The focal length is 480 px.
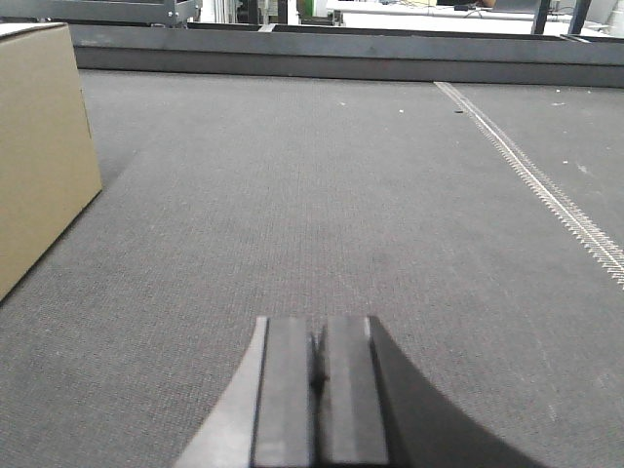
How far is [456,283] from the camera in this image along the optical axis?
353 mm

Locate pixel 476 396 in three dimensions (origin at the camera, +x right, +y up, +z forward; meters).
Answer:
(0.094, -0.102, 0.278)

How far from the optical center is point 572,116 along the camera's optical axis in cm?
77.4

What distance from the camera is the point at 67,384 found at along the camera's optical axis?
275 millimetres

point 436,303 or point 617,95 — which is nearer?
point 436,303

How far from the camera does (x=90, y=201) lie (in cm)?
41.8

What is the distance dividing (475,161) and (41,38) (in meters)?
0.457

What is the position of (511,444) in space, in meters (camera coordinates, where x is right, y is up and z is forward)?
(0.106, -0.121, 0.259)

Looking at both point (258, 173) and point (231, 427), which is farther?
point (258, 173)

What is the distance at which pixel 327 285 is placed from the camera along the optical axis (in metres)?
0.368

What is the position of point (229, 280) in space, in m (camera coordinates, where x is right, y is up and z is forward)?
(-0.060, -0.046, 0.353)

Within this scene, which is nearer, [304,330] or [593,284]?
[304,330]

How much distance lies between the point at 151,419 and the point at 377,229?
0.787 feet

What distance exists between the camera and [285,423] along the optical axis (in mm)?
77

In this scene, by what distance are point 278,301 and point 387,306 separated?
74mm

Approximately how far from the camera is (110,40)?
0.947 meters

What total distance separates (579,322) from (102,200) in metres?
0.398

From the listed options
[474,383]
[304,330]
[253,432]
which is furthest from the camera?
[474,383]

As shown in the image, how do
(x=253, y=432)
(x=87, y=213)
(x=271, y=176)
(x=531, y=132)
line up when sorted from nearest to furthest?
1. (x=253, y=432)
2. (x=87, y=213)
3. (x=271, y=176)
4. (x=531, y=132)

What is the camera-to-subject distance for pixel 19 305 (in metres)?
0.322

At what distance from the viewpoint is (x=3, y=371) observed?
10.48 inches

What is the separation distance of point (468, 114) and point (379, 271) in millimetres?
465

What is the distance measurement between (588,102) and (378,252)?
2.217 feet
